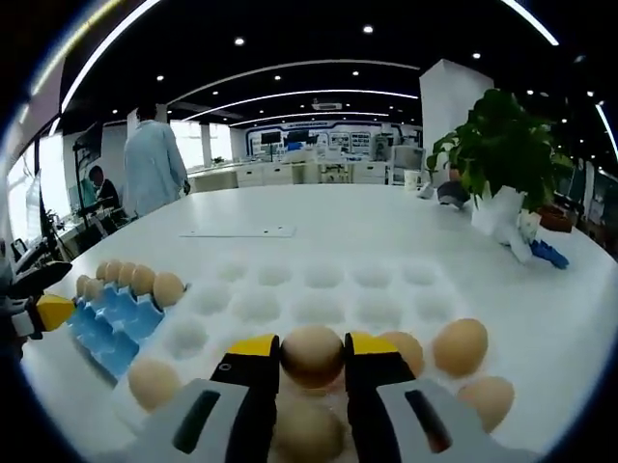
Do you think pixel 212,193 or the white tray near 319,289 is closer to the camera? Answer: the white tray near 319,289
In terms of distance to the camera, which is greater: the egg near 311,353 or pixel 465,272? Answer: pixel 465,272
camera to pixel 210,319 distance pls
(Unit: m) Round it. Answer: 0.16 metres
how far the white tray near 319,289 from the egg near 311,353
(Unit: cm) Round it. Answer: 11 centimetres
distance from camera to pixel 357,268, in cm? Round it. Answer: 23 centimetres
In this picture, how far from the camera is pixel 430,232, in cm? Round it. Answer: 39 centimetres
